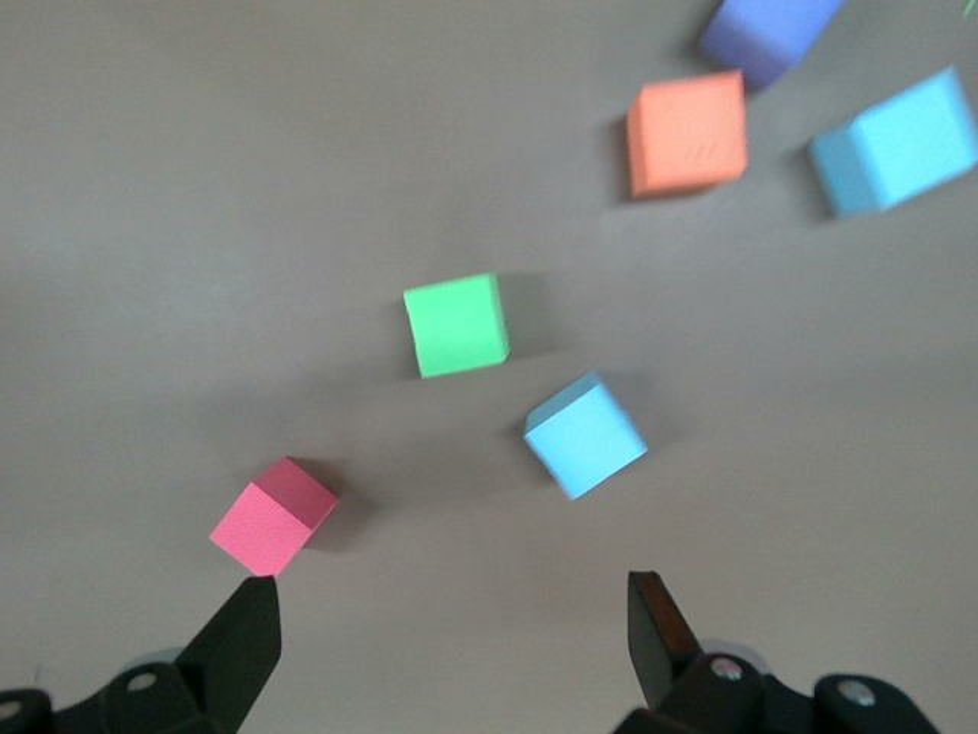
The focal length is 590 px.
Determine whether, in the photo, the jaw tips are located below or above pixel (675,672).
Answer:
above
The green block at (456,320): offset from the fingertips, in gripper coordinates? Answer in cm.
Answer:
left 1.2 cm, up 6.5 cm and forward 24.6 cm
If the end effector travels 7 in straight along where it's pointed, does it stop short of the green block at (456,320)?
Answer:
yes
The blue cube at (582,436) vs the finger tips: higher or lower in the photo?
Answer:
higher
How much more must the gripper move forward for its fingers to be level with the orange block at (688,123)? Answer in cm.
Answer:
23.1 cm
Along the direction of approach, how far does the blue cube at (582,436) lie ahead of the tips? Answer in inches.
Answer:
9.8 in
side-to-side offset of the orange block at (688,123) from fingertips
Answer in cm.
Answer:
right 13.7 cm
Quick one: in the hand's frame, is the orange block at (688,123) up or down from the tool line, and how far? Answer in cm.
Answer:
up 19.0 cm
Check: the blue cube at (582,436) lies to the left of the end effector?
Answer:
no
